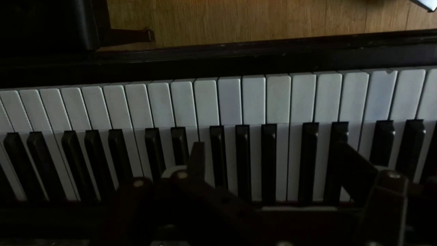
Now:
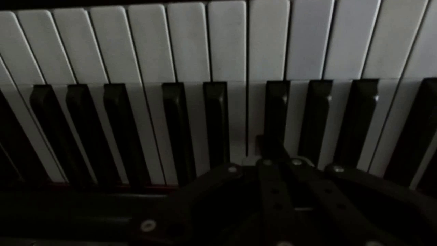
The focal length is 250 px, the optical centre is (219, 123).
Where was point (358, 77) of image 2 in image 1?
[264, 123]
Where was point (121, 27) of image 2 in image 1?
[121, 96]
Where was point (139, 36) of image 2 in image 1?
[131, 101]
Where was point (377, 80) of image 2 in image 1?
[276, 124]
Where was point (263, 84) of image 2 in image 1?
[207, 128]
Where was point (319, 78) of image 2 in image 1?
[241, 123]
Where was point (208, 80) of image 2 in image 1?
[173, 126]
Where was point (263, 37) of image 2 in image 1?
[203, 101]
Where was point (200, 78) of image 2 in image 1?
[168, 125]
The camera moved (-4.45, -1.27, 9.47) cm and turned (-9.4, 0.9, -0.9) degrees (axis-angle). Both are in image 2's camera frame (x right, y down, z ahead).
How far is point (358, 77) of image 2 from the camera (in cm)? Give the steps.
Match in image 1: (264, 123)
Lens distortion: small
Corrected for the turn = (264, 123) rotated by (9.4, -0.9, 0.9) degrees = (261, 82)
Shift in x = 261 - 358 = -97 px
Pixels from centre = 261 - 219 = 42 px
Depth = (focal length * move right - pixels from centre * move ahead) / shift = (250 * (-4.45) - 42 * 9.47) / (-97) = (-1112.5 - 397.74) / (-97) = -1510.24 / (-97) = 15.6 cm
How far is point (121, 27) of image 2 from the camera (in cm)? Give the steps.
Match in image 1: (121, 96)
Lens distortion: small
Corrected for the turn = (121, 96) rotated by (9.4, -0.9, 0.9) degrees = (114, 51)
Shift in y = 51 - 27 = 24 px
Pixels from centre = 51 - 123 = -72 px
Depth = (focal length * move down - pixels from centre * move ahead) / shift = (250 * (-1.27) - (-72) * 9.47) / 24 = (-317.5 - (-681.84)) / 24 = 364.34 / 24 = 15.2 cm
